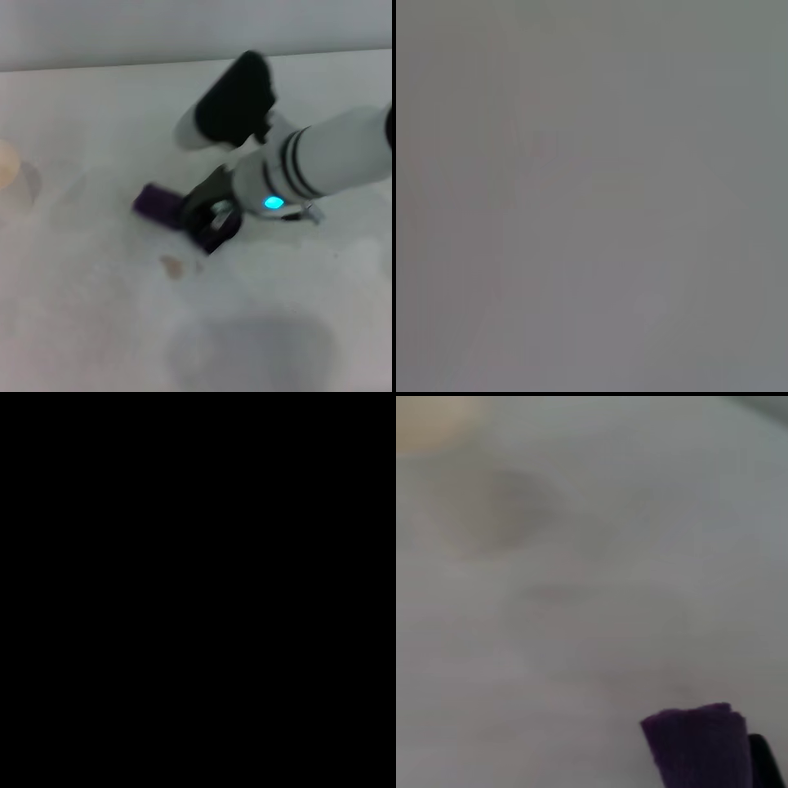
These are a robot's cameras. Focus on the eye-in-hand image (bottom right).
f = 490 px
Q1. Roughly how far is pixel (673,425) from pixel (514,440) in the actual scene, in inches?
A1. about 5.1 in

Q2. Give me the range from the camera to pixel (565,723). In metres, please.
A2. about 0.266 m

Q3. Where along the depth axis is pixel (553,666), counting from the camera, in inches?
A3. about 11.2 in

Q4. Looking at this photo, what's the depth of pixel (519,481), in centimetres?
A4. about 37.1 cm

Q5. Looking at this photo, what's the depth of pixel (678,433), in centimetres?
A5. about 40.0 cm

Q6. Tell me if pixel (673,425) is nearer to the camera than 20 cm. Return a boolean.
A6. false

